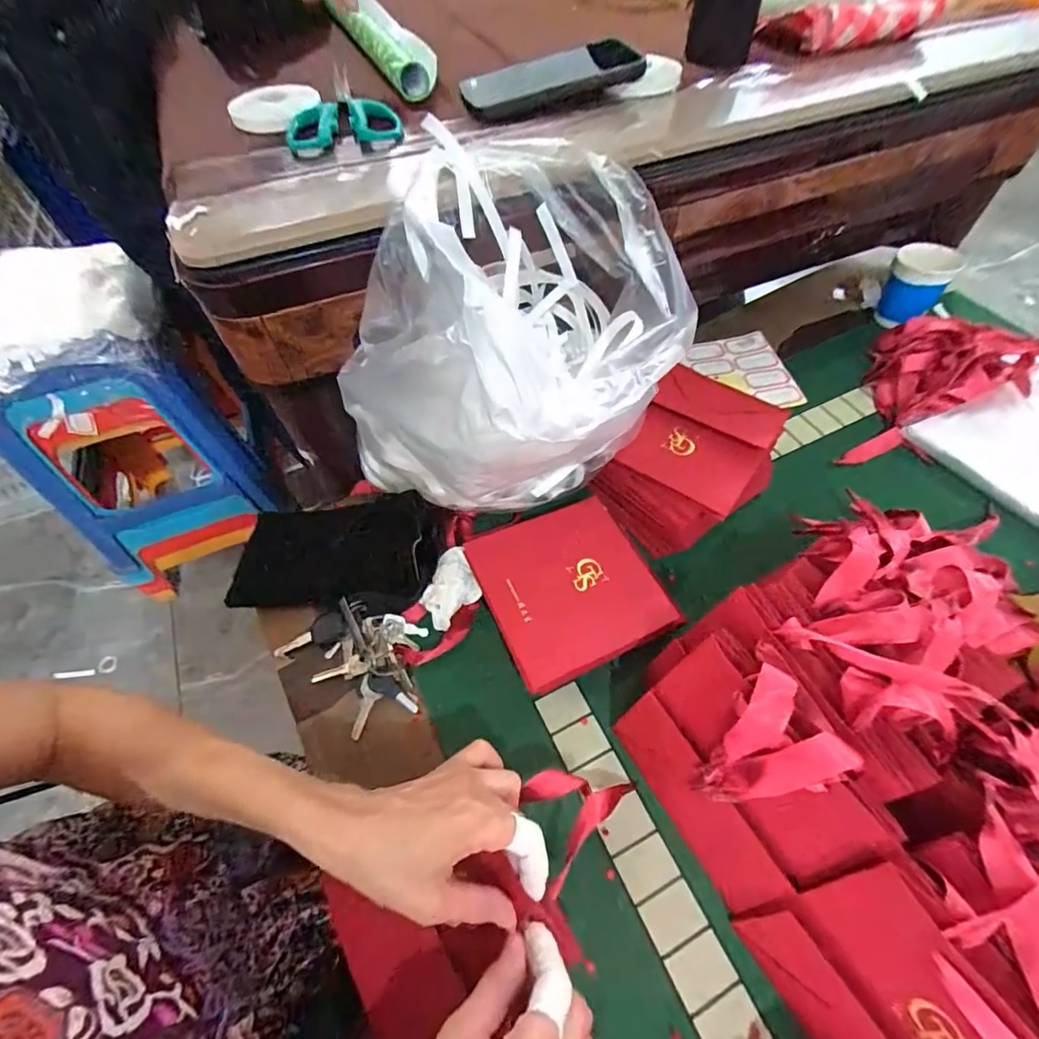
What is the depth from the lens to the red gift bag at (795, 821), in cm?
32.1
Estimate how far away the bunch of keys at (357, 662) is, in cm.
45.6
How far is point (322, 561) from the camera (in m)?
0.475
